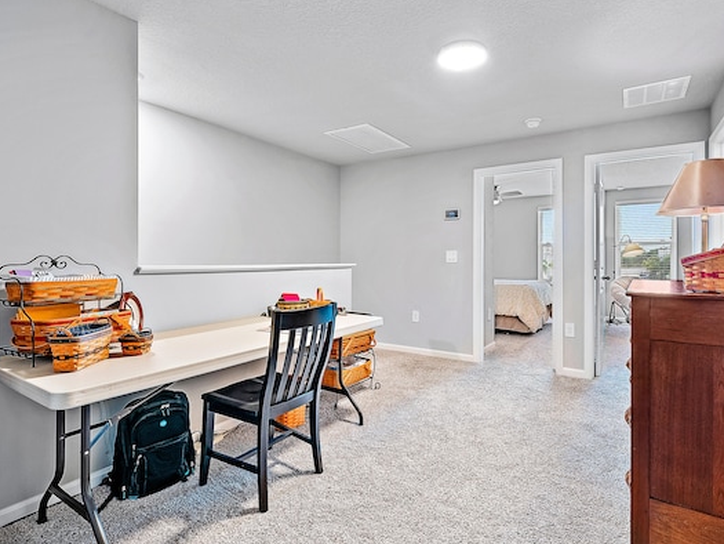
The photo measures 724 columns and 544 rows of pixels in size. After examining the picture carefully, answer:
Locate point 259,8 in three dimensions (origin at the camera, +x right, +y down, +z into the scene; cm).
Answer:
(-48, -124, 203)

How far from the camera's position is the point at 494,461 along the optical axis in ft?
7.41

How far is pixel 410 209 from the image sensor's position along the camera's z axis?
4784mm

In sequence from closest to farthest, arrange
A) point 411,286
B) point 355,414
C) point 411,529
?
point 411,529 → point 355,414 → point 411,286

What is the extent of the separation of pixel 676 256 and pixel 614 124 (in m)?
4.13

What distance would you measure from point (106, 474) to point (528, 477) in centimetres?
203

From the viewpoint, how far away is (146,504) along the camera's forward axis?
1.89 metres

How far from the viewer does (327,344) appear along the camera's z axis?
6.82 ft

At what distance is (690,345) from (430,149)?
353 centimetres

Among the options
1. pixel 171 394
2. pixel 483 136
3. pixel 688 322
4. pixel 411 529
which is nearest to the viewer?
pixel 688 322

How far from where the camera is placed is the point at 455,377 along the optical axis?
3.81m

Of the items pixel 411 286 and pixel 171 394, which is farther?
pixel 411 286

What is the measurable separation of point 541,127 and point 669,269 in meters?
4.46

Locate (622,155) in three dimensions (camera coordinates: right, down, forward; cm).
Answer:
(220, -98, 356)

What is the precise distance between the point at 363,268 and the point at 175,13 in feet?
11.2

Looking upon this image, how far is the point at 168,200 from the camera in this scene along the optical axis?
3405 mm

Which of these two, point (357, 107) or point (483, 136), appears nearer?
point (357, 107)

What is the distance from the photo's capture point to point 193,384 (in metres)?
2.57

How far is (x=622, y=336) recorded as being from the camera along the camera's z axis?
5830 mm

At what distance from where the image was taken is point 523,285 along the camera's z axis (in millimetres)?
5985

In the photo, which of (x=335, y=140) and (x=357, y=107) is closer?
(x=357, y=107)

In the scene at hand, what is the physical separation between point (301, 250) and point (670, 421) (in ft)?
12.5

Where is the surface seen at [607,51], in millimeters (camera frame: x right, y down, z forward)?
(1379, -1234, 2358)
